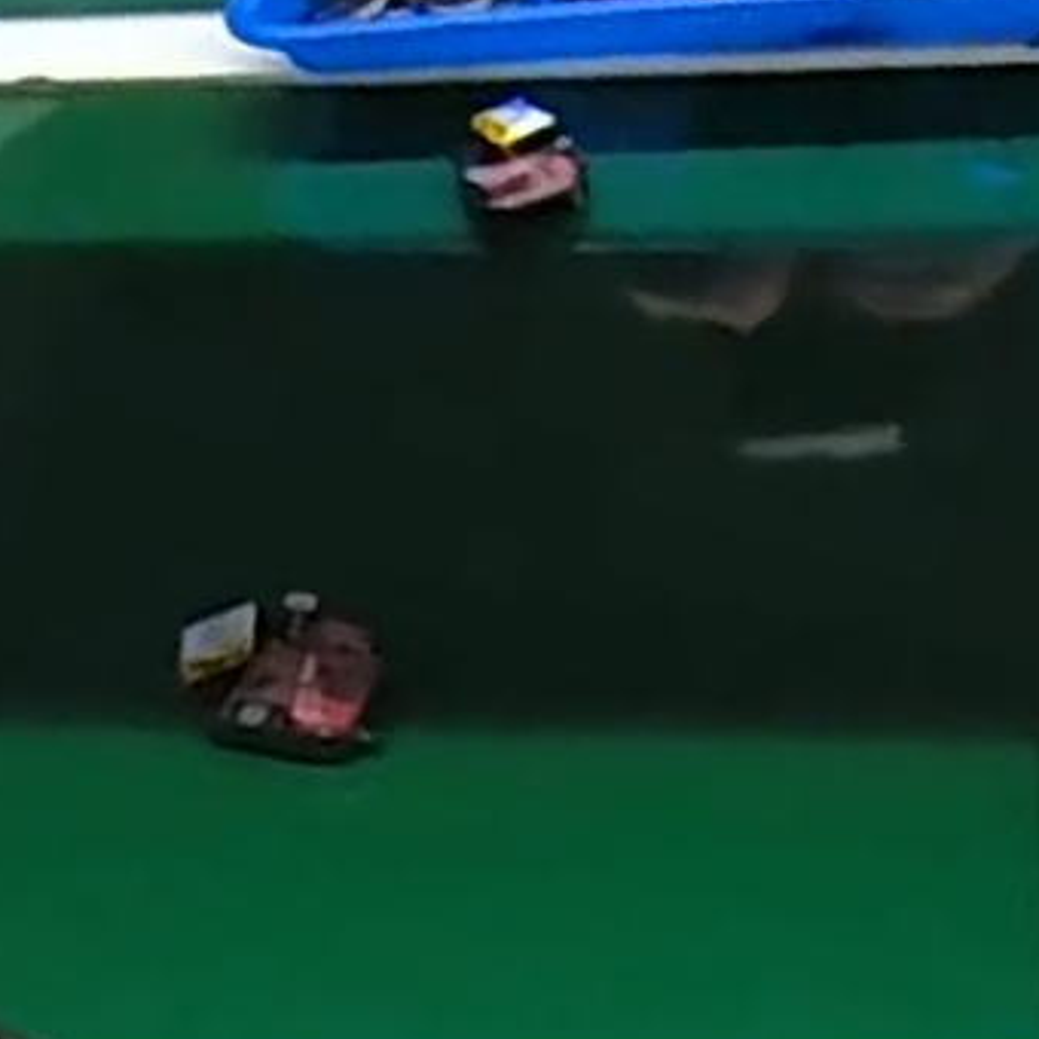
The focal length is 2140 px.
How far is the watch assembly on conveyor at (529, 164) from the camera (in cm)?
69.9
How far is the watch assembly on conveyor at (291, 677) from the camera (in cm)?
53.1
